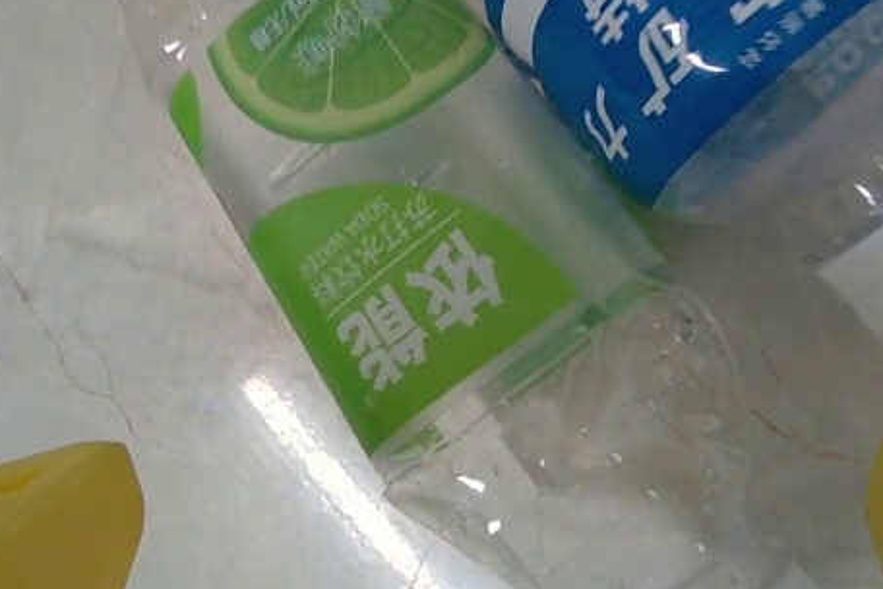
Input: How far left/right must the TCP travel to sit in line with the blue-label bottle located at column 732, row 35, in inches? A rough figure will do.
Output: right 1
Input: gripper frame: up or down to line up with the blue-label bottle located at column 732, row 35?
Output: up
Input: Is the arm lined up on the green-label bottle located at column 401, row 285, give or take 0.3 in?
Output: No.
